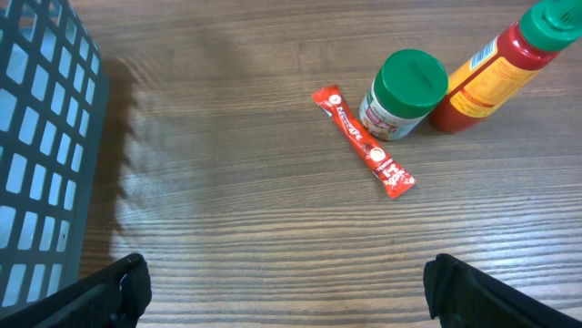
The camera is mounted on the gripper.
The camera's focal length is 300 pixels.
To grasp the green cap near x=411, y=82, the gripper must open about 62 mm.
